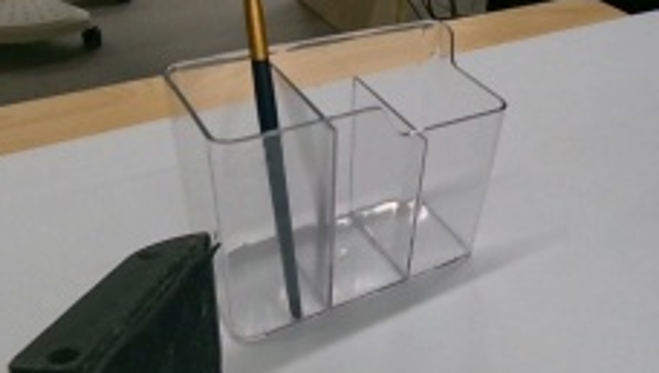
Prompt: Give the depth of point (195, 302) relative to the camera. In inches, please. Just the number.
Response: 3.5

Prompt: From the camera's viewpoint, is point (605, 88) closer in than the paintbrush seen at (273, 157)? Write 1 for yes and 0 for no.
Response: 0

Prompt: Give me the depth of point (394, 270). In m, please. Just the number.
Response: 0.287

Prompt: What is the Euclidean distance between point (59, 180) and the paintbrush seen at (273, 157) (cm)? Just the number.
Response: 18.7

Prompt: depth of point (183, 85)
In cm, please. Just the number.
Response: 24.9

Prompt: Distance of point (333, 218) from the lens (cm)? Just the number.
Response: 24.7

